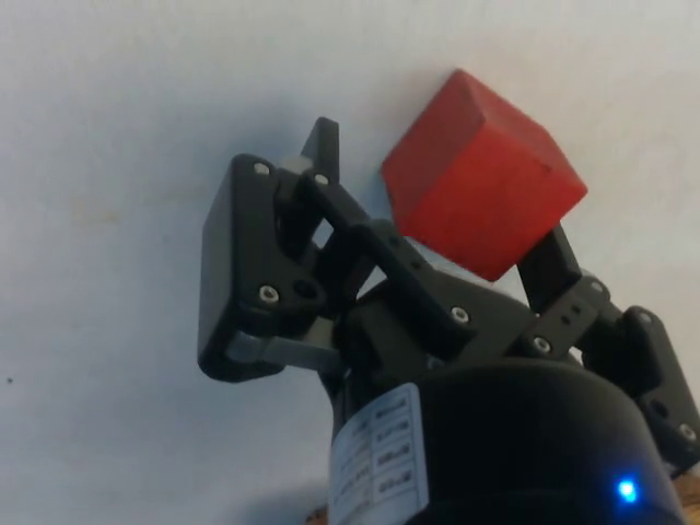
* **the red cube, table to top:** 5 centimeters
